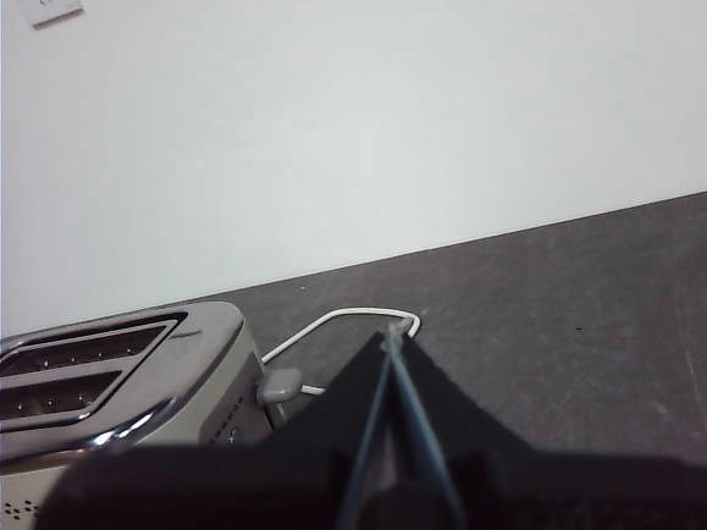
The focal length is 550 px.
<question>How far ahead along the tool axis is the toaster from the TCP (cm)? A rough figure will do. Number only.</question>
<answer>16</answer>
<question>Should the end effector go left or right so it's aligned with the toaster?</question>
<answer>left</answer>
<question>Gripper-frame vertical error to the toaster (cm)? A rough figure will do.</question>
<answer>12 down</answer>
